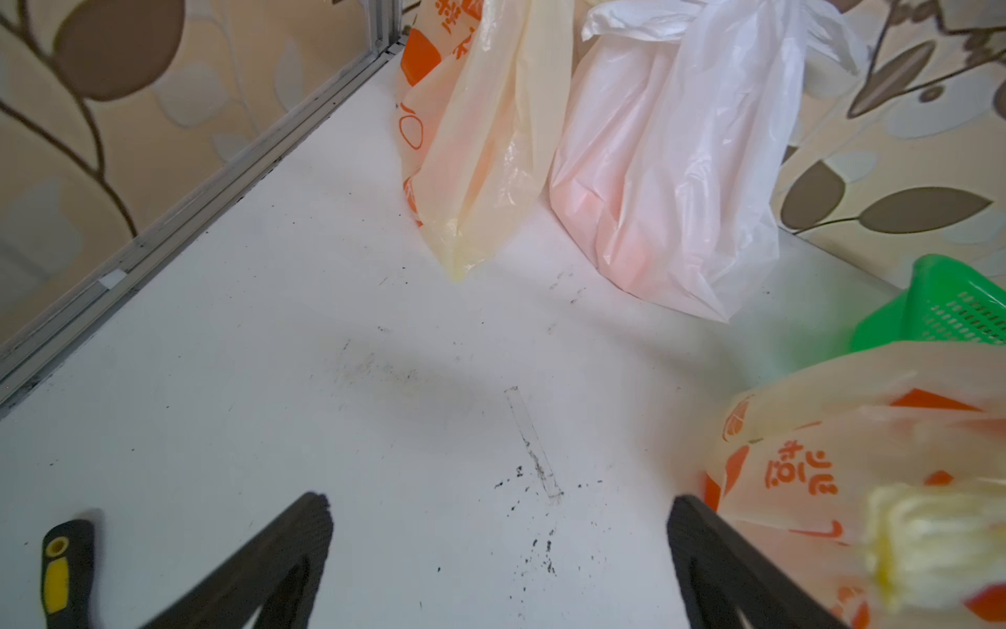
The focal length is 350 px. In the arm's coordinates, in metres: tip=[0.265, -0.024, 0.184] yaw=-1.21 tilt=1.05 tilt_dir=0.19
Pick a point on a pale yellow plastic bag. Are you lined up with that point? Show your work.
Pale yellow plastic bag: at (487, 60)
Spot straight below the gripper: (428, 530)
Gap right in the picture ≈ -0.005 m, after correcting for the viewing angle (in raw pixels, the point is right of the landing spot)
Gap up in the picture ≈ 0.258 m
Picture right, in the arm's axes = (cos(yaw), sin(yaw)) = (cos(-1.21), sin(-1.21)) = (0.353, -0.936)
Picture up, in the arm's axes = (-sin(yaw), cos(yaw)) = (0.936, 0.353)
Move = gap right × picture right + gap up × picture up = -0.005 × (0.353, -0.936) + 0.258 × (0.936, 0.353) = (0.240, 0.096) m
New position = tip + move = (0.265, -0.024) + (0.240, 0.096) = (0.505, 0.072) m
Length of the move = √(0.240² + 0.096²) = 0.258 m
Lined up (within 0.02 m)? 0.258 ≥ 0.02, so no
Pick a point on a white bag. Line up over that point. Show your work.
White bag: at (679, 114)
Spot straight below the gripper: (428, 530)
Gap right in the picture ≈ 0.155 m
Gap up in the picture ≈ 0.273 m
Picture right, in the arm's axes = (cos(yaw), sin(yaw)) = (cos(-1.21), sin(-1.21)) = (0.353, -0.936)
Picture up, in the arm's axes = (-sin(yaw), cos(yaw)) = (0.936, 0.353)
Move = gap right × picture right + gap up × picture up = 0.155 × (0.353, -0.936) + 0.273 × (0.936, 0.353) = (0.310, -0.049) m
New position = tip + move = (0.265, -0.024) + (0.310, -0.049) = (0.575, -0.073) m
Length of the move = √(0.310² + (-0.049)²) = 0.314 m
Lined up to begin with (within 0.02 m)? 0.314 ≥ 0.02, so no
